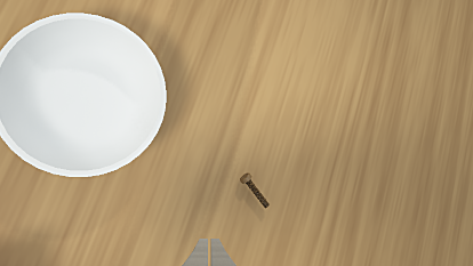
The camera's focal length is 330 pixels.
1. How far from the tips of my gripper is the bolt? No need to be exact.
3 in
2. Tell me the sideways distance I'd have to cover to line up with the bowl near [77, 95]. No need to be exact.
3 in to the left
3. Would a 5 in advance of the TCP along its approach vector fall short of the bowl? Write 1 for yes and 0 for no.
0
